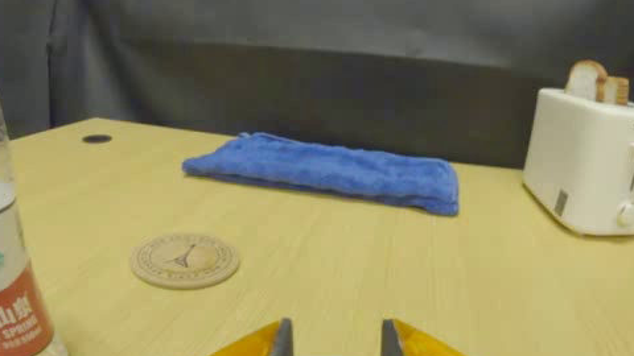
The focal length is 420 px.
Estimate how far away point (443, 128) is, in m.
0.64
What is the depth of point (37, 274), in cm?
24.3
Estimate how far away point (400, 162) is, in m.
0.57
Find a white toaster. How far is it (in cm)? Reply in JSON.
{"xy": [597, 161], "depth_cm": 38.6}
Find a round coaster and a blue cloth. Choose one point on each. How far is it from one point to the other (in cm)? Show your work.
Round coaster: pixel (186, 260), depth ≈ 30.2 cm
Blue cloth: pixel (403, 181), depth ≈ 49.5 cm
Gap across the image ≈ 20.0 cm
Depth gap = 49.5 - 30.2 = 19.3 cm
Total distance = sqrt(gap across the image^2 + depth gap^2) = sqrt(20.0^2 + 19.3^2) = 27.8 cm
